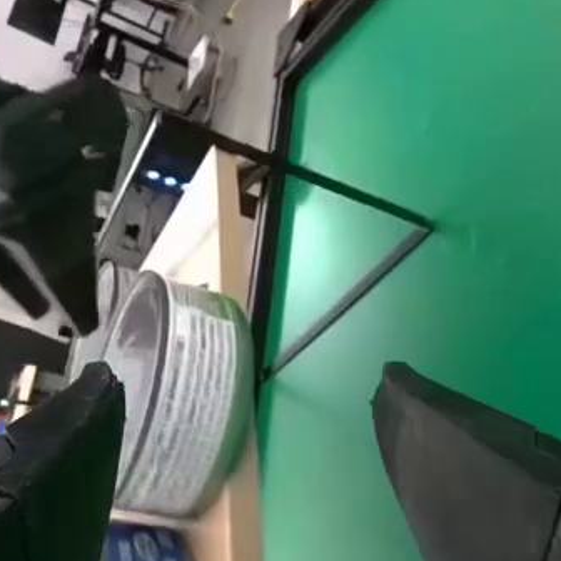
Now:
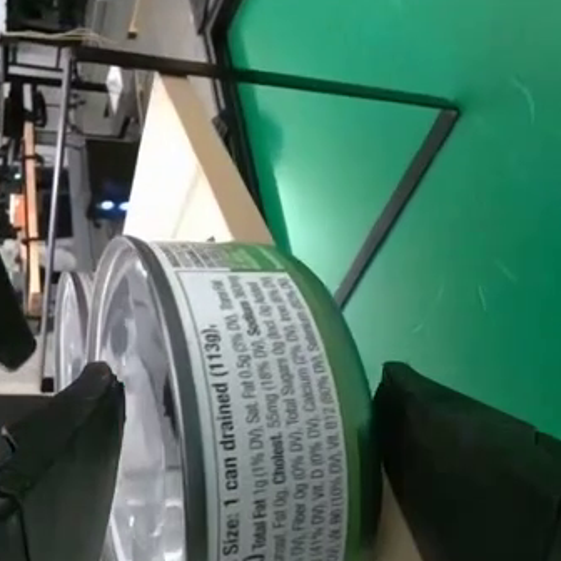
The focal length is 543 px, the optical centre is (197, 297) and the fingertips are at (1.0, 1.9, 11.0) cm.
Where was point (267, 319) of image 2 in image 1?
[211, 345]
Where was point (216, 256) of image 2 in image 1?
[200, 301]
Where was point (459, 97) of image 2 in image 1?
[436, 219]
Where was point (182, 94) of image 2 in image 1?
[227, 165]
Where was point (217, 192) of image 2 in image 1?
[222, 251]
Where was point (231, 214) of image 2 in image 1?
[225, 271]
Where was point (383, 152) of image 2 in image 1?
[372, 239]
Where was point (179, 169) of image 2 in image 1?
[207, 220]
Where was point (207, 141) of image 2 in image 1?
[231, 206]
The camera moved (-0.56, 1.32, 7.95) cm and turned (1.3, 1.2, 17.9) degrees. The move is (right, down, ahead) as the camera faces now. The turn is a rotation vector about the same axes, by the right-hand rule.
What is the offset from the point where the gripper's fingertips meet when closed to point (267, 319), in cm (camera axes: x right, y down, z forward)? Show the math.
Same point in image 1: (211, 345)
Lens distortion: small
Corrected for the turn = (211, 345) rotated by (-1.3, -1.2, -17.9) degrees = (216, 352)
Shift in x = 216 - 267 = -51 px
Pixels from centre = 216 - 197 = 19 px
Depth = (focal length * move right - pixels from centre * move ahead) / shift = (543 * (-0.56) - 19 * 7.95) / (-51) = (-304.08 - 151.05) / (-51) = -455.13 / (-51) = 8.9 cm
Right of the camera = (x - centre x) * depth / focal length = (267 - 197) * 8.9 / 543 = 1.1 cm
Down from the camera = (y - centre y) * depth / focal length = (319 - 297) * 8.9 / 543 = 0.4 cm
Offset = (right, down, depth) - fingertips = (1.1, 0.4, 8.9) - (1.0, 1.9, 11.0) = (0.1, -1.5, -2.1) cm
If I closed now, would that point be between the fingertips? no
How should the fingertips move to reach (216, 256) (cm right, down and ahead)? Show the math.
Same point in image 1: (200, 301)
Lens distortion: small
Corrected for the turn = (200, 301) rotated by (-1.3, -1.2, -17.9) degrees = (192, 314)
Shift in y = 314 - 256 = 58 px
Pixels from centre = 314 - 297 = 17 px
Depth = (focal length * move down - pixels from centre * move ahead) / shift = (543 * 1.32 - 17 * 7.95) / 58 = (716.76 - 135.15) / 58 = 581.61 / 58 = 10.0 cm
Right of the camera = (x - centre x) * depth / focal length = (216 - 197) * 10.0 / 543 = 0.3 cm
Down from the camera = (y - centre y) * depth / focal length = (256 - 297) * 10.0 / 543 = -0.8 cm
Offset = (right, down, depth) - fingertips = (0.3, -0.8, 10.0) - (1.0, 1.9, 11.0) = (-0.7, -2.7, -1.0) cm
If I closed now, would that point be between the fingertips? no
